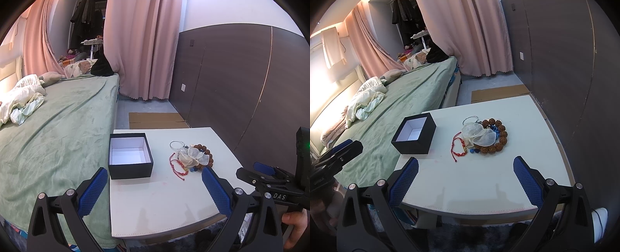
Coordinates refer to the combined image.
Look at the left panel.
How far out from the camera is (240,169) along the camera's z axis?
0.459 feet

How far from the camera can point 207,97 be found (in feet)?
3.327

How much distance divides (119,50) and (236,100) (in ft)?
4.797

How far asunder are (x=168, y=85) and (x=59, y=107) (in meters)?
1.524

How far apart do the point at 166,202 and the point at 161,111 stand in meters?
1.432

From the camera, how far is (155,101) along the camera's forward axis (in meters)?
1.867

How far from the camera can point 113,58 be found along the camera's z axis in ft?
4.001

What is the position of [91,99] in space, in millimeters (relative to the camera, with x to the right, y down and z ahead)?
(-401, -208, 658)

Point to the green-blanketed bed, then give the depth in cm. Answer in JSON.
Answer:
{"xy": [64, 126], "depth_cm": 41.1}

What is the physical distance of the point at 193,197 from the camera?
0.256 meters

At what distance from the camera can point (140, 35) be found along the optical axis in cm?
116.0

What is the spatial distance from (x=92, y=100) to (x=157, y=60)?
1196 mm

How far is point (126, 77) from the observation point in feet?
5.065

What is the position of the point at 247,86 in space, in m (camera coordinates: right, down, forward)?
(0.615, -0.306, 0.569)

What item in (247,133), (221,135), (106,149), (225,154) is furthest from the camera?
(221,135)

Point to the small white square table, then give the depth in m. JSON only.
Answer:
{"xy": [164, 204], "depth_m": 0.238}

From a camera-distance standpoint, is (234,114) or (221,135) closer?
(234,114)

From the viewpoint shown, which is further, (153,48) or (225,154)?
(153,48)

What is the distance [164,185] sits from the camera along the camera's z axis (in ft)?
0.925
